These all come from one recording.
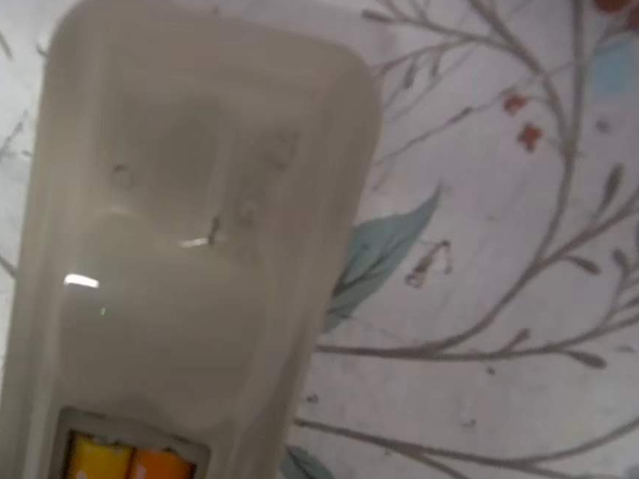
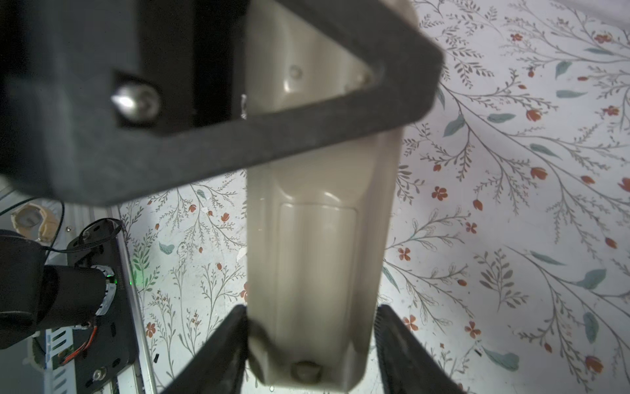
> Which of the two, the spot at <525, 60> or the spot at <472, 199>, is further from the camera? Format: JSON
{"value": "spot at <525, 60>"}
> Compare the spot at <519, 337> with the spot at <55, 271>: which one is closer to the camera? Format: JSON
{"value": "spot at <519, 337>"}
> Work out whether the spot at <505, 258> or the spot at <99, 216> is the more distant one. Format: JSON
{"value": "spot at <99, 216>"}
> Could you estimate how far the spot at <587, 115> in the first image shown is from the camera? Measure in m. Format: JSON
{"value_m": 0.099}
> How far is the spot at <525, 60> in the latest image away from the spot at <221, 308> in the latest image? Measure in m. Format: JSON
{"value_m": 0.495}
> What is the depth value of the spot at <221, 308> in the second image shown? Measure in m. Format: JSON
{"value_m": 0.260}
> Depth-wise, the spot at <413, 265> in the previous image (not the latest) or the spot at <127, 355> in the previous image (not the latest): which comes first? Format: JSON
{"value": "spot at <127, 355> in the previous image (not the latest)"}
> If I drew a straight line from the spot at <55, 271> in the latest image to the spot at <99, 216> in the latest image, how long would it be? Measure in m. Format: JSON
{"value_m": 0.125}
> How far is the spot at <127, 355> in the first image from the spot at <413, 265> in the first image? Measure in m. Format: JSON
{"value_m": 0.053}
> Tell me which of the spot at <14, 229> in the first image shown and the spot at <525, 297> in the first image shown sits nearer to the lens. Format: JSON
{"value": "spot at <14, 229> in the first image shown"}
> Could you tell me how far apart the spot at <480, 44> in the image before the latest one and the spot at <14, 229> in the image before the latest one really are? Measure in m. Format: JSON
{"value_m": 0.084}
